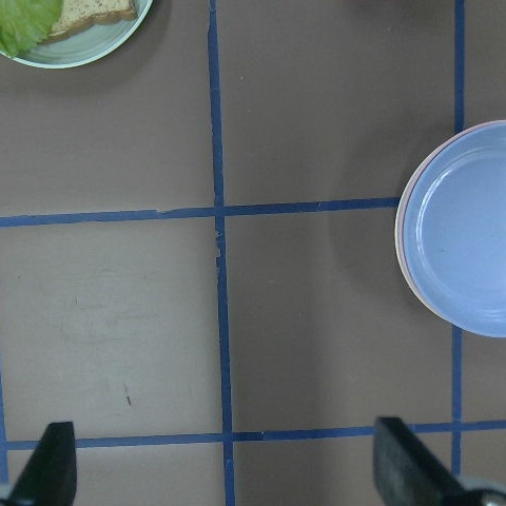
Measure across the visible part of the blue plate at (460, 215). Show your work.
Real size ≈ 18.5 cm
Edge pixels: (458, 136), (458, 326)
Size in the image = 326 - 136 = 190 px
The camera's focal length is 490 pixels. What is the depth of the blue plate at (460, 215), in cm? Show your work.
Distance = focal length × real size / size in the image = 490 × 18.5 / 190 = 47.7 cm
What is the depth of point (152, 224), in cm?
49.6
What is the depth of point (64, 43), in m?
0.458
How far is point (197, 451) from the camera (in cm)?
51.8
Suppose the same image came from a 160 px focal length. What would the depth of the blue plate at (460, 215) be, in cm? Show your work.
Distance = focal length × real size / size in the image = 160 × 18.5 / 190 = 15.6 cm
